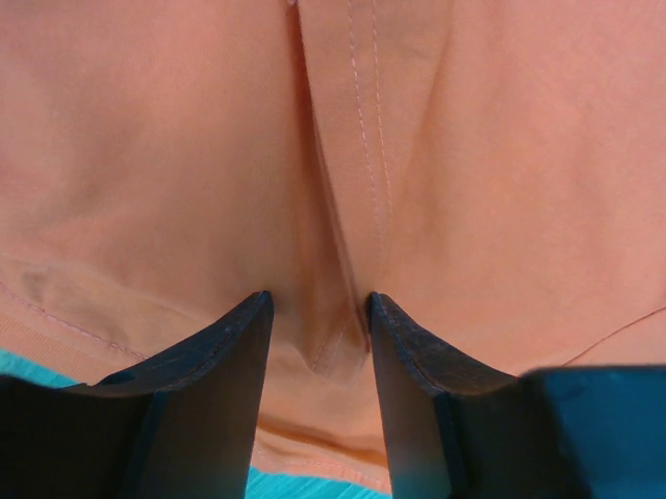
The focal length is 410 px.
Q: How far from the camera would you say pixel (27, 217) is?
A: 14 cm
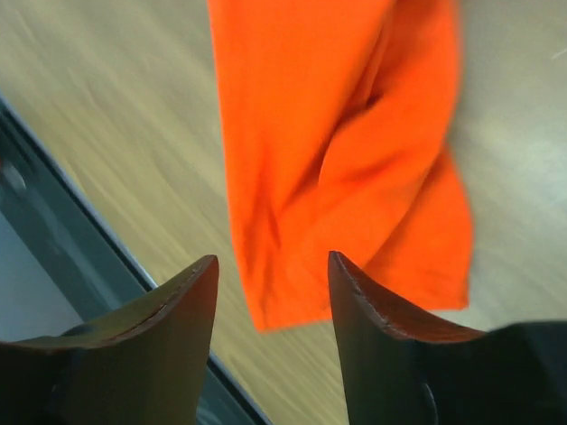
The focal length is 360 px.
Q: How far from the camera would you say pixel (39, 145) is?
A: 44 cm
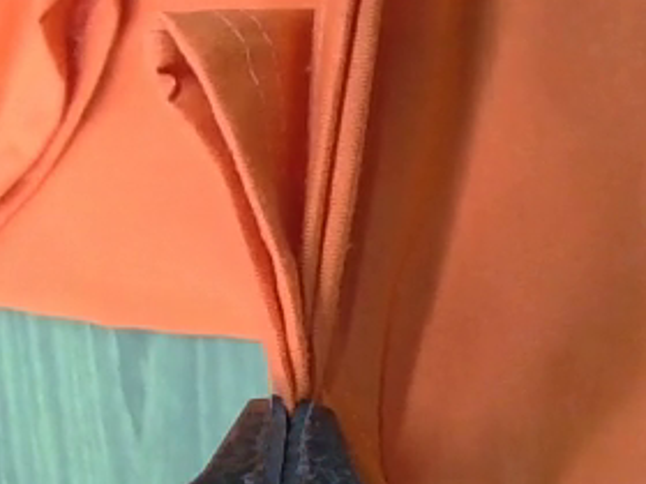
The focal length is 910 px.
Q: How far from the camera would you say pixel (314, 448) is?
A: 12 cm
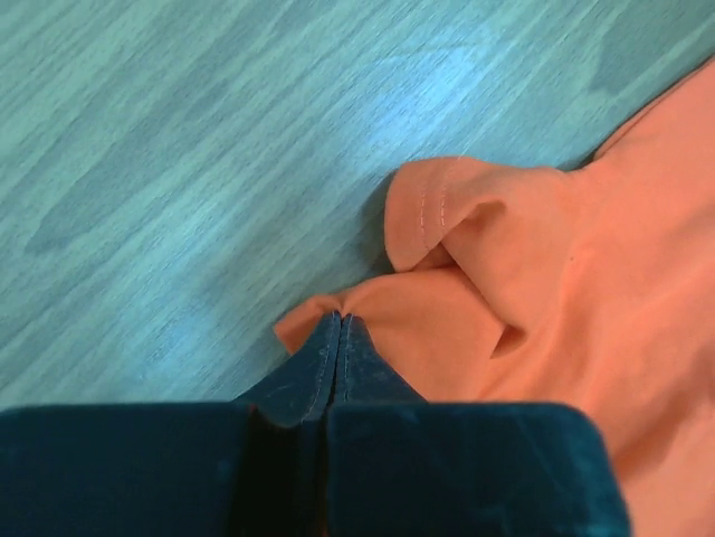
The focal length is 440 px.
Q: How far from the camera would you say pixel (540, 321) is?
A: 17 cm
